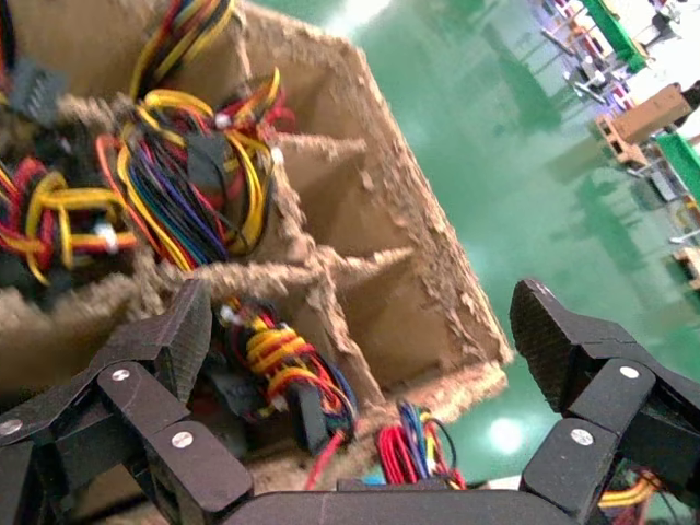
What depth does the camera see point (179, 211) at?
Answer: 7.8 inches.
What depth does the camera see point (322, 108) at?
Answer: 14.7 inches.
What depth does the camera see point (183, 452) at?
Answer: 3.0 inches.
What depth does the camera see point (37, 447) at?
Answer: 3.2 inches.
